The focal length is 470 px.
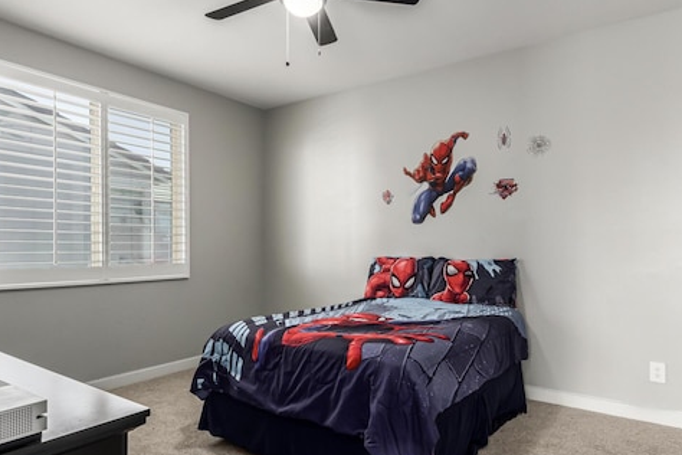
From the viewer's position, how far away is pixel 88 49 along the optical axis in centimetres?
353

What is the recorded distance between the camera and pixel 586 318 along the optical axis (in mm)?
3104

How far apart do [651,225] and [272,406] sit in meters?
2.53

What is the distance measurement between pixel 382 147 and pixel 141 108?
2.00 meters

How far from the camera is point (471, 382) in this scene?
7.10ft

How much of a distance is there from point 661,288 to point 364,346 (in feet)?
6.75

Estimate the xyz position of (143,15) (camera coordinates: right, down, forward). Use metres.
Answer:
(-1.23, -1.31, 3.03)

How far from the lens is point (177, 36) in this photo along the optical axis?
3.33 metres

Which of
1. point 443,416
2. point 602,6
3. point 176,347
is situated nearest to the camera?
point 443,416

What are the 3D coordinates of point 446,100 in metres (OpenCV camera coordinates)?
(0.85, -1.02, 3.81)

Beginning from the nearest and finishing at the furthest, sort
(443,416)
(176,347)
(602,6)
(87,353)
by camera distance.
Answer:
(443,416) → (602,6) → (87,353) → (176,347)

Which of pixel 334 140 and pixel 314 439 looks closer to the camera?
pixel 314 439

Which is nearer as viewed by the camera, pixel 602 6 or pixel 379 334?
pixel 379 334

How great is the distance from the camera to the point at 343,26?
318cm

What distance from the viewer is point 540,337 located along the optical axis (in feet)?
10.7

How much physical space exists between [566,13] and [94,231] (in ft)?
11.7

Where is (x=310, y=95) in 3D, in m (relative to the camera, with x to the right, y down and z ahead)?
(-0.29, -1.25, 4.58)

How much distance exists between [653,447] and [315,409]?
6.26 ft

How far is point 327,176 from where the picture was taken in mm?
4505

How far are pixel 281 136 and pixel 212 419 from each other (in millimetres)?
3054

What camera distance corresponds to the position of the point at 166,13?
119 inches

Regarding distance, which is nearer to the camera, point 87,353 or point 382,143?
point 87,353

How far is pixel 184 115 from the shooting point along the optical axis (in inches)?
165
